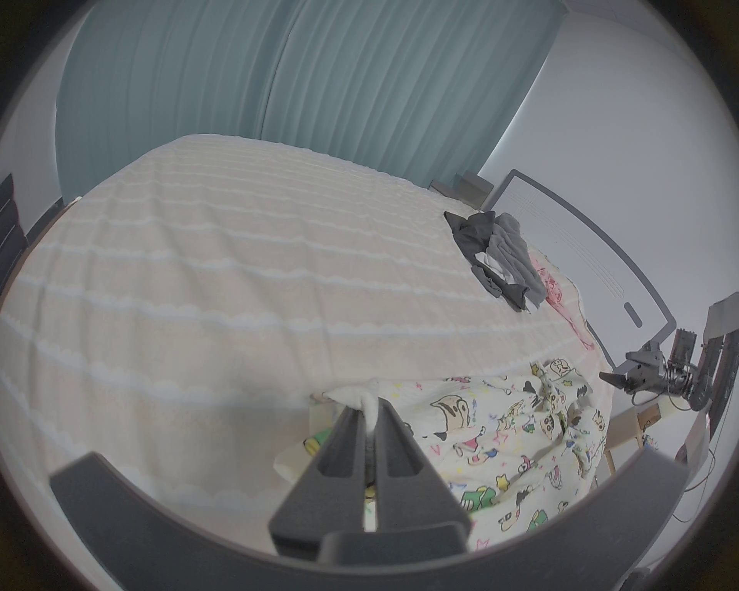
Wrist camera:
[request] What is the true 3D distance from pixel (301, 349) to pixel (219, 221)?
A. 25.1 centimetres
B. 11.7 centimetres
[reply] A
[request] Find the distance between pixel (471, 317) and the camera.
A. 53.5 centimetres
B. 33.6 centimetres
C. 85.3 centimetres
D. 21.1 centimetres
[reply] B
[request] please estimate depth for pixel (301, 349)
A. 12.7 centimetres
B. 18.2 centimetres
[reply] B
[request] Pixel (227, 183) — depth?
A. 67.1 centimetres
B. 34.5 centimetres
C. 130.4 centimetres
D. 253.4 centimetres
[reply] B
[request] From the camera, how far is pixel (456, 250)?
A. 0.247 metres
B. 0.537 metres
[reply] B
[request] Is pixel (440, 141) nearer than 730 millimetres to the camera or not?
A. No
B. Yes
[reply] A
